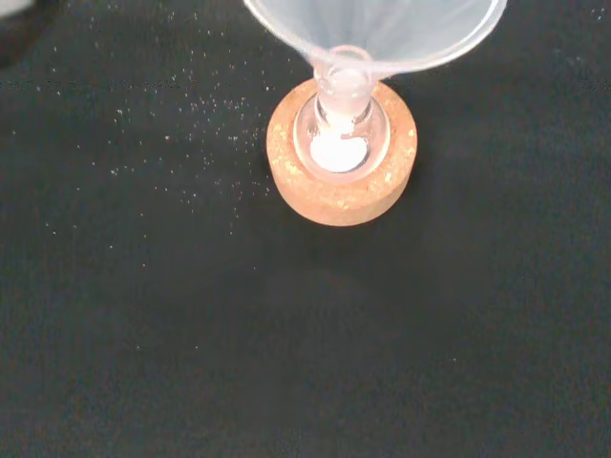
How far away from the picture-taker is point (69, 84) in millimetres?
356

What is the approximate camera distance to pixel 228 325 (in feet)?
1.009

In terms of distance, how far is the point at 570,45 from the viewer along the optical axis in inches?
13.67

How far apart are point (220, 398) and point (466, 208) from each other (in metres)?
0.165

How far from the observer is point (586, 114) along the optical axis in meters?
0.333

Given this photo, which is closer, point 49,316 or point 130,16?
point 49,316

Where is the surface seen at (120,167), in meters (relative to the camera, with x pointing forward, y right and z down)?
(0.338, -0.108, -0.036)

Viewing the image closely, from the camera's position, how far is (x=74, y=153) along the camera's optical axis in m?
0.342

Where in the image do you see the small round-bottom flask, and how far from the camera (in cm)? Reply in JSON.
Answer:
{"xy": [339, 143], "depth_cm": 28.8}

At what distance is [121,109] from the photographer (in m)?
0.350

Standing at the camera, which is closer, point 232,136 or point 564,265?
point 564,265

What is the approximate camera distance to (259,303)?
310 millimetres

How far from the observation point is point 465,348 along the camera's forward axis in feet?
0.977

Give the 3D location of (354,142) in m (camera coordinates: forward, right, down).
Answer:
(0.291, 0.023, -0.044)

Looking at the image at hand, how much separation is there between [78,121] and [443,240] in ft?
0.731

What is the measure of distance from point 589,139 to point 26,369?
32.8cm

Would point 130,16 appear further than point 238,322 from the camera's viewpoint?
Yes

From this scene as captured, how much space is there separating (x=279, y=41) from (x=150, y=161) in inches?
4.24
